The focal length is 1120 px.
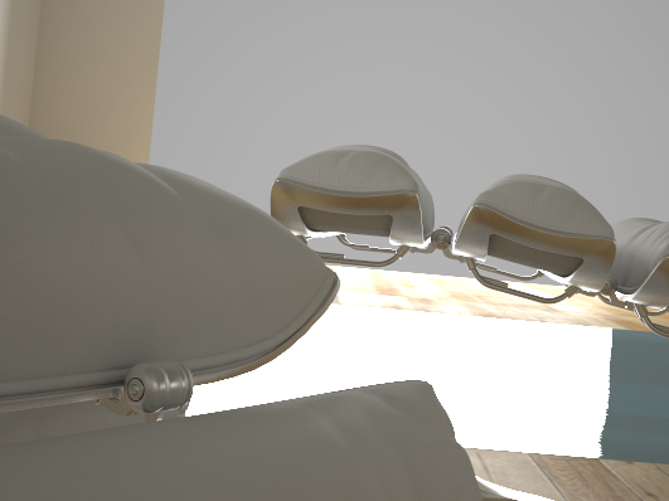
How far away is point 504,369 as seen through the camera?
9.34 feet

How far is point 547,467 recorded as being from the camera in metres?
1.76

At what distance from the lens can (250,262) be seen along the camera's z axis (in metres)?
0.52

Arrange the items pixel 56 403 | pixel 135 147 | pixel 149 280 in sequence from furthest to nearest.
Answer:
pixel 135 147, pixel 149 280, pixel 56 403

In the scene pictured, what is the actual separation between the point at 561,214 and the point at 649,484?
36.5 inches

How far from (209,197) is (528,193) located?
0.46 m

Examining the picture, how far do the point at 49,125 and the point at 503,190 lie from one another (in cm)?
625

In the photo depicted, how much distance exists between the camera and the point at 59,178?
445 millimetres

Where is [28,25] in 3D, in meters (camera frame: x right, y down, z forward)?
(-1.80, -1.32, 6.59)

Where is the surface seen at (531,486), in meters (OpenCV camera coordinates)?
(0.28, 0.34, 1.62)

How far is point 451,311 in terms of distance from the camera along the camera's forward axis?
4.41 meters

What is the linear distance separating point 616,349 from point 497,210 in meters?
2.78

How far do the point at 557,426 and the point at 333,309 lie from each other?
6.56 ft

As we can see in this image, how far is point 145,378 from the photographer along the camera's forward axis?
442mm

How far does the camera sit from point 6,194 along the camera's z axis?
0.42 metres

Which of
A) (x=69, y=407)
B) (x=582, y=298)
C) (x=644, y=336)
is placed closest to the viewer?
(x=69, y=407)

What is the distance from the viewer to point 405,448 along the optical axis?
0.45 meters

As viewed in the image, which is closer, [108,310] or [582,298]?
[108,310]

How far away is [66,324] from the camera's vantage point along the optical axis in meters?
0.43

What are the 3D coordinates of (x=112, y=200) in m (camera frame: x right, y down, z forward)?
(-0.09, -0.02, 0.46)

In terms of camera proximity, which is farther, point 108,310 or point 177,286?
point 177,286

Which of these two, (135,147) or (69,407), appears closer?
(69,407)

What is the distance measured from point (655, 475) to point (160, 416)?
4.78 feet
